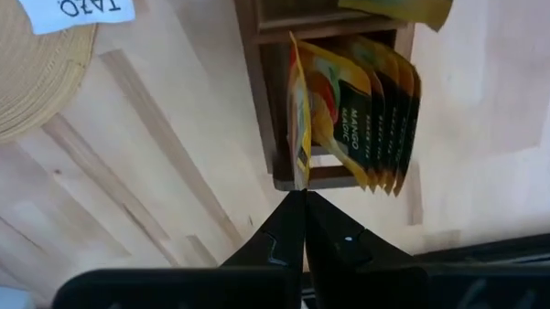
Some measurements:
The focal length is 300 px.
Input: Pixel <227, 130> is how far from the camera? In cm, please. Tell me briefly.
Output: Around 22.7 centimeters.
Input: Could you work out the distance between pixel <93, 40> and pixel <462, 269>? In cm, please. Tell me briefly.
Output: I get 22.2 centimeters.
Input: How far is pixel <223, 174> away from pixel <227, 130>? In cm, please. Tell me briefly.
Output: Just about 4.4 centimeters.
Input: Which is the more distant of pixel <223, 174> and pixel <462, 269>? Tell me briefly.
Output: Pixel <223, 174> lies farther out.
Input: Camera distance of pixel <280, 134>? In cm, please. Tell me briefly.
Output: I'd say 17.7 centimeters.
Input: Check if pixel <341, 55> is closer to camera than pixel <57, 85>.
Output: Yes.
